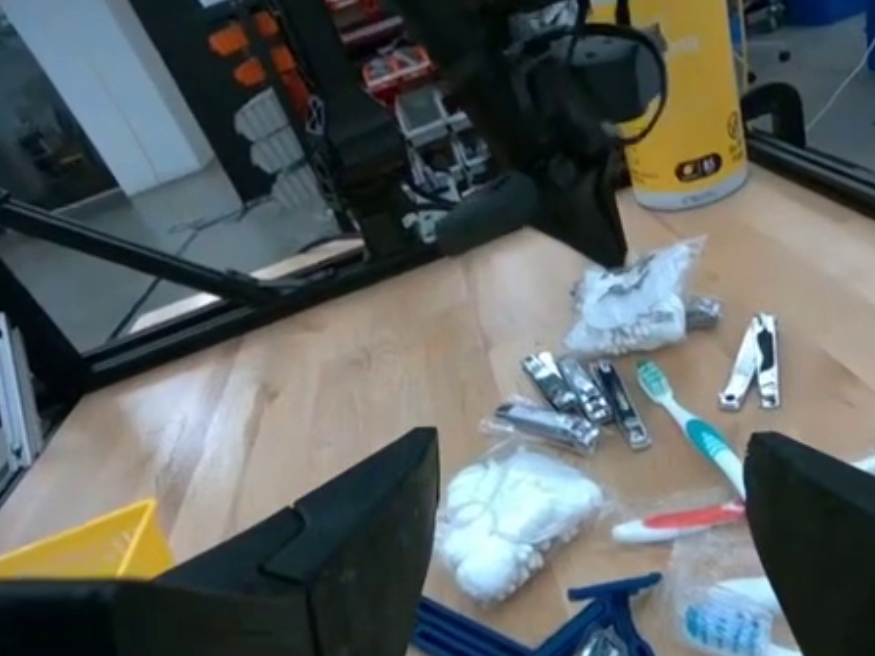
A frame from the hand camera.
<question>Are my finger tips less than 10 centimetres off from the little silver nail clipper near 754,369? (yes/no)</question>
<answer>No.</answer>
<question>To get my fingers lined up with the silvery nail clipper near 629,420, which way and how far do I move sideways?</question>
<answer>4.7 centimetres right.</answer>
<question>If I'm looking through this camera, how far away is the green-and-white toothbrush?</question>
<answer>31.8 centimetres.</answer>
<question>How far is the green-and-white toothbrush displaced sideways from the gripper fingers?</question>
<answer>7.8 centimetres right.</answer>
<question>Still short of the silvery nail clipper near 629,420 after the jaws advance 60 centimetres straight ahead? (yes/no)</question>
<answer>No.</answer>
